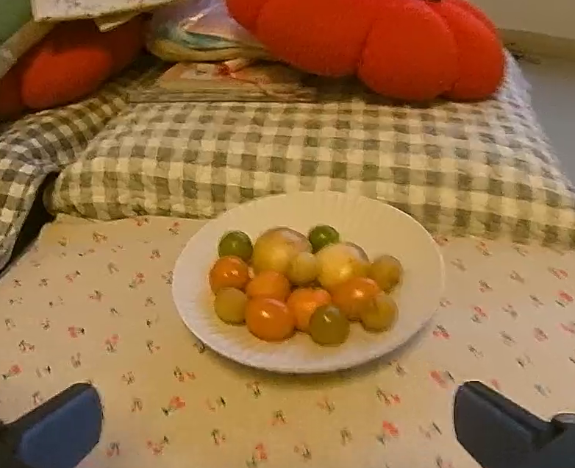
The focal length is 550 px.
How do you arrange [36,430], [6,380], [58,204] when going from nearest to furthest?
[36,430]
[6,380]
[58,204]

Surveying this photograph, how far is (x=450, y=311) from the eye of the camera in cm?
44.1

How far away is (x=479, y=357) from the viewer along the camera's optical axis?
40.0 cm

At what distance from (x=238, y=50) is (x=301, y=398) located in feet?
1.692

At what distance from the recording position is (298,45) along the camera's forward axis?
587mm

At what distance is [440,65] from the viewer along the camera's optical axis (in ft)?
1.890

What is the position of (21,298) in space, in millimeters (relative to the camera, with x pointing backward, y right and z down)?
(-486, -259, 61)

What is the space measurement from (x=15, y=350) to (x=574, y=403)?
461 mm

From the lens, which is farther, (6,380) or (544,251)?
(544,251)

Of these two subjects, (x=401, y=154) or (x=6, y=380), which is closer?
(x=6, y=380)

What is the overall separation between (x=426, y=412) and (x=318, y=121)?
0.345 m

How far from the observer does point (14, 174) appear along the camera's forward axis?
1.799 ft

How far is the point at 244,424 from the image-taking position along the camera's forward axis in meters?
0.363

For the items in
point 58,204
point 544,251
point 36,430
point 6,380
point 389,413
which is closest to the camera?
point 36,430

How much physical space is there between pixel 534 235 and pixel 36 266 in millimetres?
504

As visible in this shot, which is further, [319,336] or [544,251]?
[544,251]

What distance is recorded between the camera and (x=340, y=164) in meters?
0.538

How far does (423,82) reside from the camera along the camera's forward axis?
0.583m

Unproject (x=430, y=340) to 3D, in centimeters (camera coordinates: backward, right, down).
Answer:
(-41.6, 11.3, 8.3)

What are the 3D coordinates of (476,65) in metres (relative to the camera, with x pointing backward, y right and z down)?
(-0.599, 0.222, -0.200)

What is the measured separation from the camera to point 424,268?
1.398ft

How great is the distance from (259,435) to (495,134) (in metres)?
0.402

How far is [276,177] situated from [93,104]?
349mm
